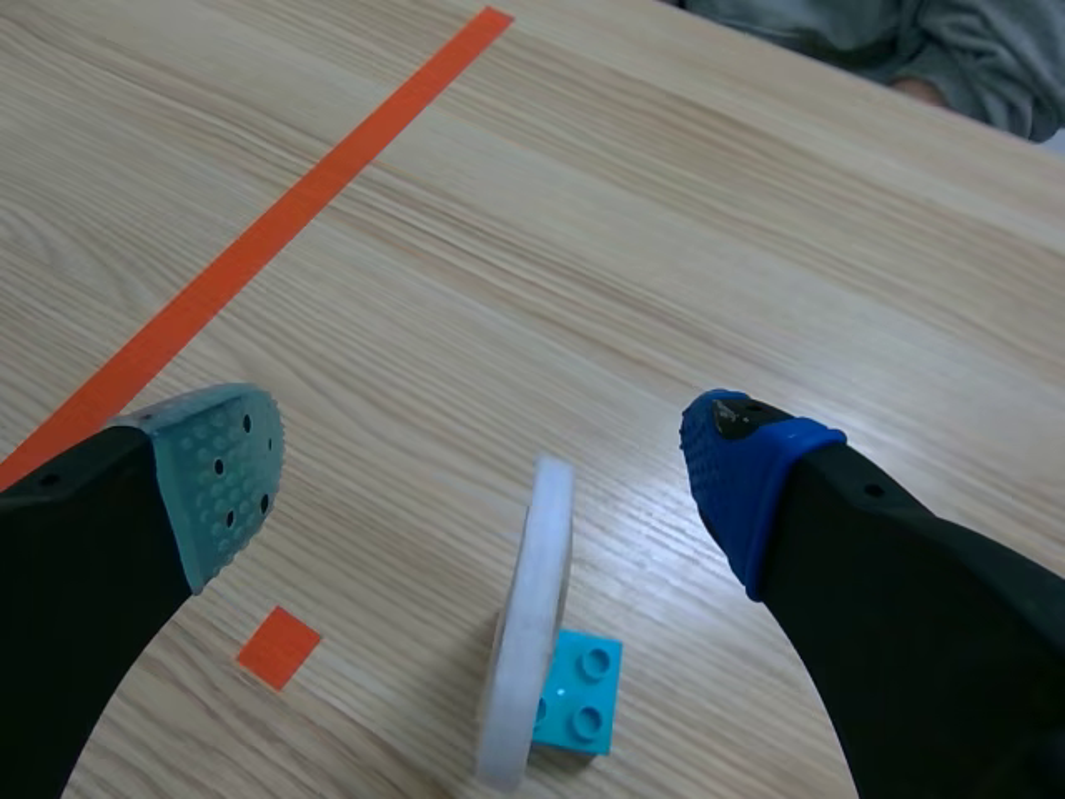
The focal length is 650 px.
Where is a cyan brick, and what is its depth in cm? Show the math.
Location: (578, 698)
Edge pixels: (569, 751), (593, 634)
Size in pixels = sqrt((593 - 569)**2 + (751 - 634)**2) = 119 px
Physical size ~ 3.3 cm
Distance from the camera = focal length * physical size / size in pixels = 650 * 3.3 / 119 = 18.0 cm
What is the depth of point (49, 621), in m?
0.07
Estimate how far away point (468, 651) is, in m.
0.21
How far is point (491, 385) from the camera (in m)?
0.26
